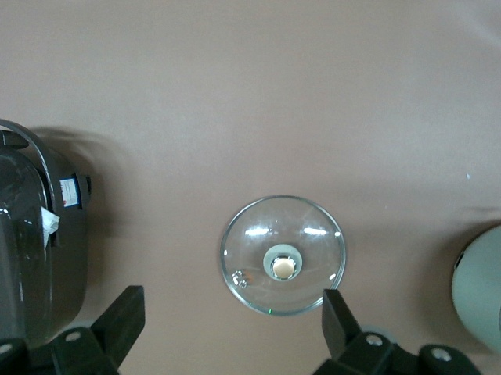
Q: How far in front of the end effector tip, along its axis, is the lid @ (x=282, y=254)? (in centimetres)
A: 37.3 centimetres
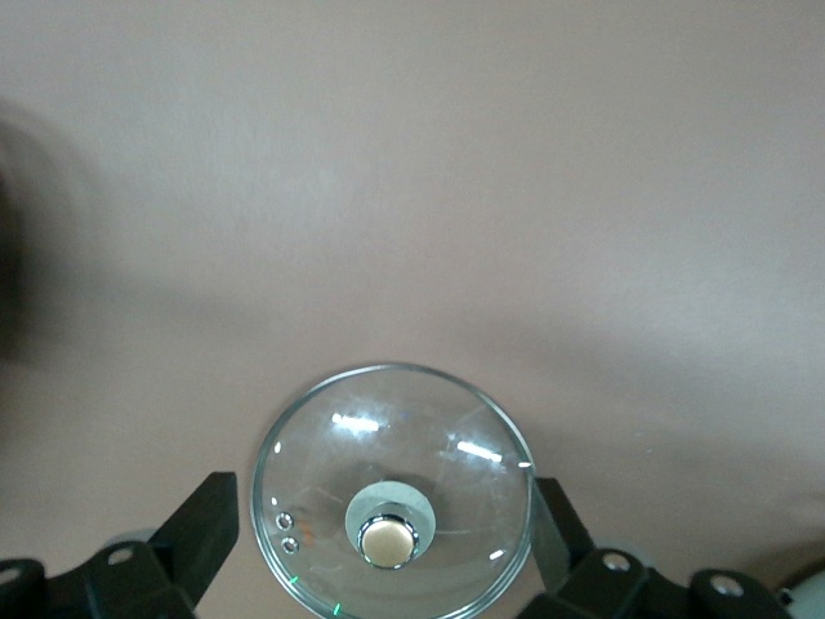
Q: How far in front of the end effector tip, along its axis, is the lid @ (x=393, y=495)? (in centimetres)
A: 20.9 centimetres
